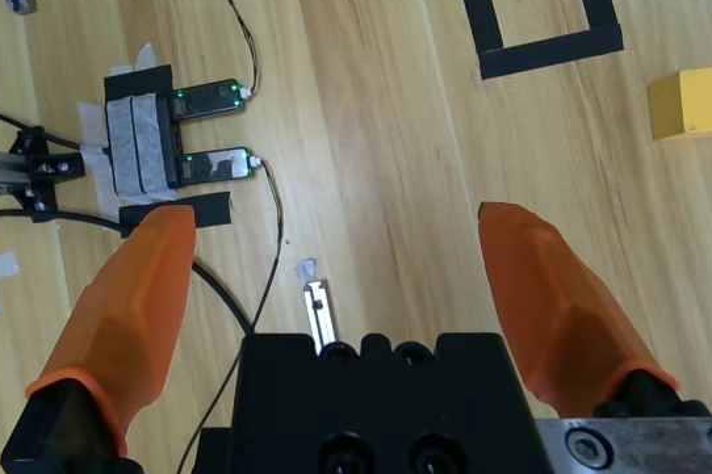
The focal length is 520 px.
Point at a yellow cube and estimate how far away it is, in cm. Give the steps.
Pixel: (692, 103)
Edge pixels: (691, 68), (697, 135)
Span in pixels = √((697 − 691)² + (135 − 68)²) = 67 px
Actual span ≈ 4.3 cm
Depth = focal length × actual span / span in pixels = 520 × 4.3 / 67 = 33.4 cm
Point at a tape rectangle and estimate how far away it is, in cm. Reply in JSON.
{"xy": [548, 57], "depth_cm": 37.2}
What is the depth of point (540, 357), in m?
0.11
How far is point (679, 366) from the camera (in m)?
0.35
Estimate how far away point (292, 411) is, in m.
0.07
